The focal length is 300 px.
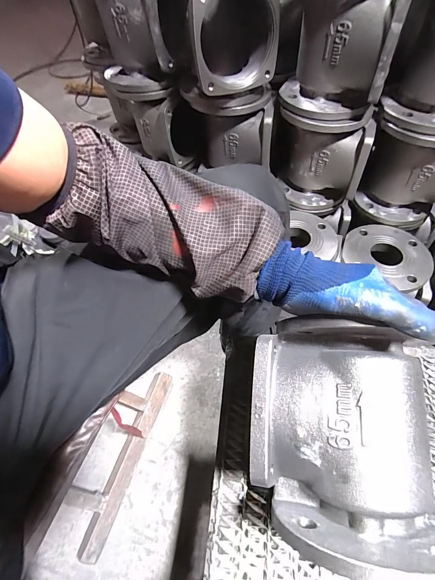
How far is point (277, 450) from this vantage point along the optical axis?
0.286m

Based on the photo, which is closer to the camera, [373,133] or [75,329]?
[75,329]

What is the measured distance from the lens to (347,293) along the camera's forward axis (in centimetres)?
23.6

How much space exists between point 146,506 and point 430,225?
33.35 inches

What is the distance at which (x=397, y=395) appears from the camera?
0.841 feet

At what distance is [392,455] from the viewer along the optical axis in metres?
0.244

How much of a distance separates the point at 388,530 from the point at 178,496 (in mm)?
418

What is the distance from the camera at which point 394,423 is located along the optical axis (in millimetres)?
250

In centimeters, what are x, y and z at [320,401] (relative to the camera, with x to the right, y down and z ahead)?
(9.8, 10.4, 27.3)

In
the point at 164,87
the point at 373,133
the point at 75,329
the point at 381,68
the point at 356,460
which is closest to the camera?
the point at 356,460

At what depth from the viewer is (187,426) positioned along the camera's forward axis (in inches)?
24.53

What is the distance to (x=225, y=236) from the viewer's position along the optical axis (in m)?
0.258

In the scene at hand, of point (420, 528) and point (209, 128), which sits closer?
point (420, 528)

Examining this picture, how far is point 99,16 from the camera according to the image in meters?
0.618

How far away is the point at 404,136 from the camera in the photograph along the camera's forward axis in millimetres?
496

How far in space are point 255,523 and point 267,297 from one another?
0.951 ft

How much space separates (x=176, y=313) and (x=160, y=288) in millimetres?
33

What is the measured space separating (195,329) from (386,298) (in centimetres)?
25.2

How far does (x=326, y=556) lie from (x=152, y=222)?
0.299 m

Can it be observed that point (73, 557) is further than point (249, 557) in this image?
Yes

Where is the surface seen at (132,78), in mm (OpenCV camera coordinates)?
(-178, -449, 644)

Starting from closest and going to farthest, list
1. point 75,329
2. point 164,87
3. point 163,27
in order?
point 75,329 → point 163,27 → point 164,87

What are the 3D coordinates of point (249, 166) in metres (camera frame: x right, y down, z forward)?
(0.038, -0.143, 0.339)
